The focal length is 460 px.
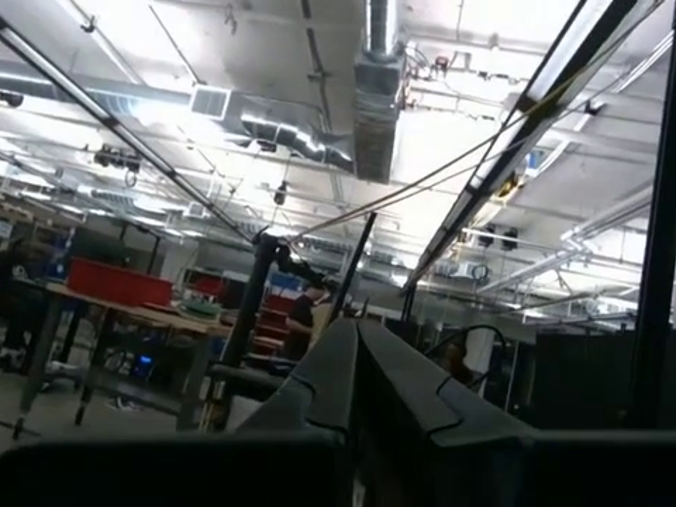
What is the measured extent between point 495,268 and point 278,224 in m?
2.383

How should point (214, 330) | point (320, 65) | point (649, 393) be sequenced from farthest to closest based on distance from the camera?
point (320, 65), point (214, 330), point (649, 393)

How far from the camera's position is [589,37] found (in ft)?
5.484

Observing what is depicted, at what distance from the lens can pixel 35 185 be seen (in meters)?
4.893

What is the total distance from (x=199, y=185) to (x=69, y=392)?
95.92 inches

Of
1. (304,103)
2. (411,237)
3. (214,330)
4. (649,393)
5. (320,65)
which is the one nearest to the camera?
(649,393)

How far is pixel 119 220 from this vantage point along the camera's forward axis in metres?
4.901

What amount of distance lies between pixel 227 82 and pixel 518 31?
2117 millimetres

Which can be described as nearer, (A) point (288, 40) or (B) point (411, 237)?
(A) point (288, 40)

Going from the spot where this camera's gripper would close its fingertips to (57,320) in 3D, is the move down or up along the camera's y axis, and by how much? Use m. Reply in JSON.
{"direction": "down", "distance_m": 0.431}

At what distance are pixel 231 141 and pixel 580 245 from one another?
3.351m

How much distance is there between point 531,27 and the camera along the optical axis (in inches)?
94.38

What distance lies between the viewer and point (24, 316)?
12.696 ft

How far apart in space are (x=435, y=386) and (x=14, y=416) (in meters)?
3.839

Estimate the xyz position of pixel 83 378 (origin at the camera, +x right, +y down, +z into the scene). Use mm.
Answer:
(-1914, 937, 3307)

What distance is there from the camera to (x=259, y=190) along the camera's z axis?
491.6 cm

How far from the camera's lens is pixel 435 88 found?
2.999 m

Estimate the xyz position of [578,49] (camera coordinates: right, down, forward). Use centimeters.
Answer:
(89.3, -76.0, 174.2)

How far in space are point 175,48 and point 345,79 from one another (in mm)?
1273

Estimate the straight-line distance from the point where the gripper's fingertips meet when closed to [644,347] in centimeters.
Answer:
77.9

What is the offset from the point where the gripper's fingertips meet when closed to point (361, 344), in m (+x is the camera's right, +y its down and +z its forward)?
(0.000, -0.002, -0.020)

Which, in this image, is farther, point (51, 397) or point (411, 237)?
point (411, 237)

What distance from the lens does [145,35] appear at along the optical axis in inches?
126.10

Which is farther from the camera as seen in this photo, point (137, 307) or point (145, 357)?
point (145, 357)

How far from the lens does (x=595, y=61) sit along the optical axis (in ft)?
5.813

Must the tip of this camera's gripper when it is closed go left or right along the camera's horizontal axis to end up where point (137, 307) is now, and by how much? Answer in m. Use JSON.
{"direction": "left", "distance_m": 1.266}

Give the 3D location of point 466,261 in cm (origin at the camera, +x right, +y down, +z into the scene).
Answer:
(138.4, 8.4, 501.1)
